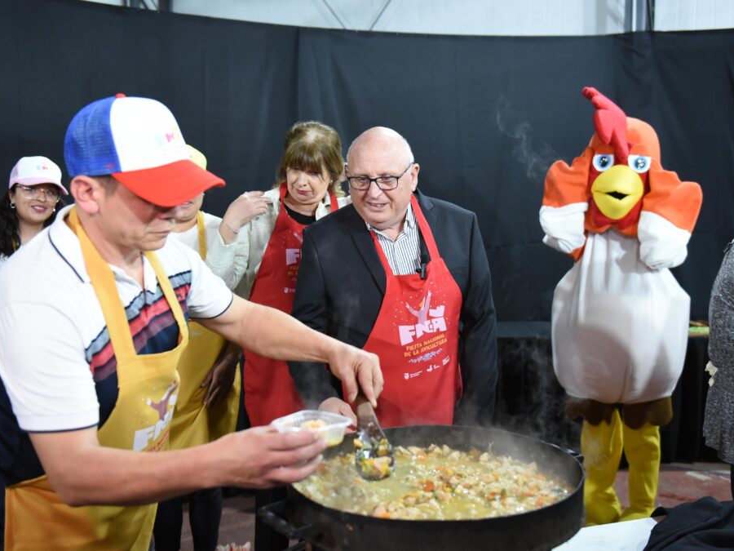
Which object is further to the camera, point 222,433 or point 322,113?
point 322,113

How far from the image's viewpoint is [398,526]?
1622 millimetres

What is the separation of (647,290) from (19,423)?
8.93ft

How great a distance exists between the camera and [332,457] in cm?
233

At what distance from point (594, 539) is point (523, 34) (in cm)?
465

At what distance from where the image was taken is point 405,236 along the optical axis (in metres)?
2.88

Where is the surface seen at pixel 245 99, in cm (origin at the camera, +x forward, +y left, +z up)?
(500, 81, 118)

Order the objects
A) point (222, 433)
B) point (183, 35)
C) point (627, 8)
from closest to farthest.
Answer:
point (222, 433), point (183, 35), point (627, 8)

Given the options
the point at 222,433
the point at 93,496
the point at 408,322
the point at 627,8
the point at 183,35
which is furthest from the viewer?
the point at 627,8

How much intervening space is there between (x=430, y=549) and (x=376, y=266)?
4.26 feet

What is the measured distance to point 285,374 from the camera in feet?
10.6

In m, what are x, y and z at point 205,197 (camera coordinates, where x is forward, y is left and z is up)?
(4.91, 1.06, 0.51)

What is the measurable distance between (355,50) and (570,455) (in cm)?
378

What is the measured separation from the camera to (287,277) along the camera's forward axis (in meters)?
3.30

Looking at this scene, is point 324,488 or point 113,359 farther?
point 324,488

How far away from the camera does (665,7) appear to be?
602cm

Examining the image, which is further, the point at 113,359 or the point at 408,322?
the point at 408,322

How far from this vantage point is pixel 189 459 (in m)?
1.47

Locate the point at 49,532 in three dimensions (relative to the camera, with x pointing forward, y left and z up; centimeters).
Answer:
(177, 75, -61)

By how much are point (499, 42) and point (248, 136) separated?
78.5 inches

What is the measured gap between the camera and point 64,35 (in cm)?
443

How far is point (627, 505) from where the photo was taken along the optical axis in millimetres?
4370

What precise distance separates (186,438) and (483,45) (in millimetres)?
3715
